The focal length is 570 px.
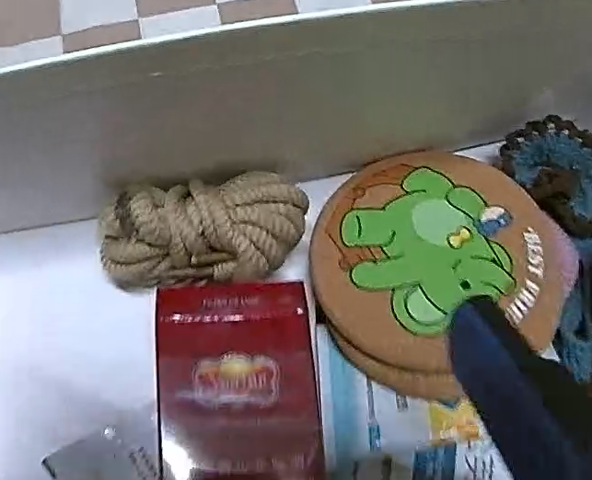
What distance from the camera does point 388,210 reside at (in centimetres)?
22.5

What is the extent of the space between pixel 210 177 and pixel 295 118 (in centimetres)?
4.7

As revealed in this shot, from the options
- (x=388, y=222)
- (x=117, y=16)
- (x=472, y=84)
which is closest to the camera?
(x=472, y=84)

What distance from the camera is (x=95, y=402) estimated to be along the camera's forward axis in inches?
8.26

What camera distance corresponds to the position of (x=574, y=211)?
0.226 meters

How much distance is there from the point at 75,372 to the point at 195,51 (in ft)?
0.468

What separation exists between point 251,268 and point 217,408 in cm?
5.2

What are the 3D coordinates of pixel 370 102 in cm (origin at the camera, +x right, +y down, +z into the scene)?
(2.5, -4.5, 18.5)

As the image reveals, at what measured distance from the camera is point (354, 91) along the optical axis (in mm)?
174

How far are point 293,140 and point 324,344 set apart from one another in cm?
7.7

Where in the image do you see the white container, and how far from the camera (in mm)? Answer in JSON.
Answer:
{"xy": [265, 56], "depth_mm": 144}

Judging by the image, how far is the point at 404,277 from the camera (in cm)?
20.9

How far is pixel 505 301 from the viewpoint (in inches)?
7.85

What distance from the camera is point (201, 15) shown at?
10.11 inches

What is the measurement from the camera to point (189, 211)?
0.657 ft

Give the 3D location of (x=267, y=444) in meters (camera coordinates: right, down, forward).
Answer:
(-0.008, 0.071, 0.186)

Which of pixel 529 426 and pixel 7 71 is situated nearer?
pixel 529 426

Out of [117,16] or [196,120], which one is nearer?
[196,120]
